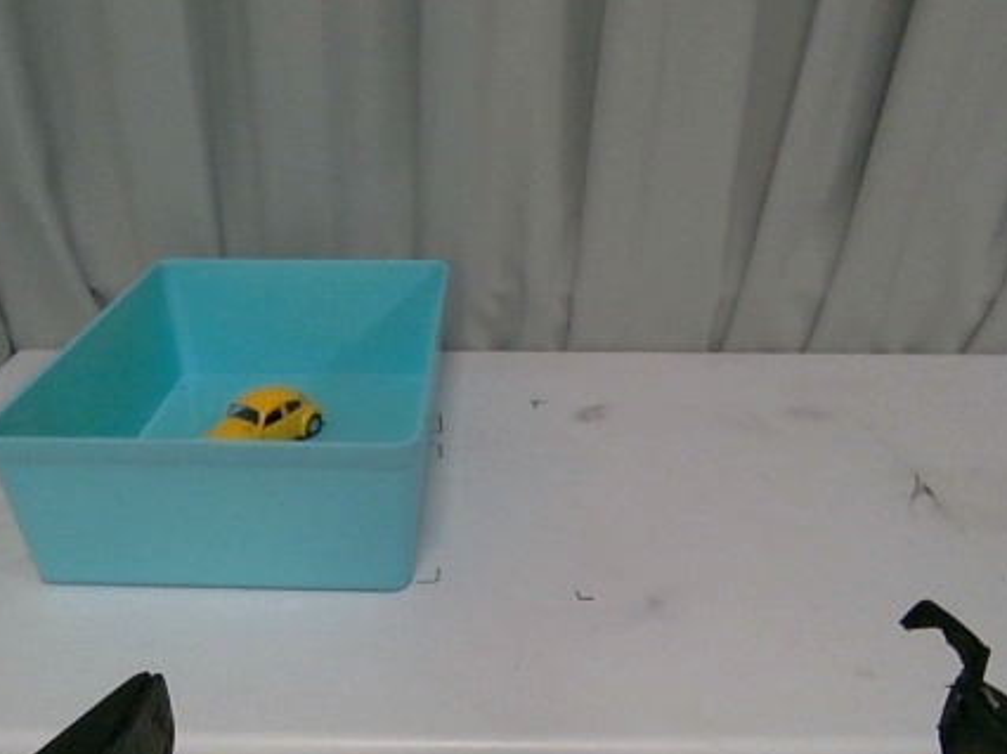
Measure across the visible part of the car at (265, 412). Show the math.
Real span ≈ 6.6 cm
Edges: (225, 412), (320, 412)
Span in pixels = 320 − 225 = 95 px
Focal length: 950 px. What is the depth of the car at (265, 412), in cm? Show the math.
Depth = focal length × real span / span in pixels = 950 × 6.6 / 95 = 66.0 cm
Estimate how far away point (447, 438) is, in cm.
71.7
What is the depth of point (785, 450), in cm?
70.2
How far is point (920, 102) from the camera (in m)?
0.666
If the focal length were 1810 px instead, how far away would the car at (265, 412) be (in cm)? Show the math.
Depth = focal length × real span / span in pixels = 1810 × 6.6 / 95 = 125.7 cm
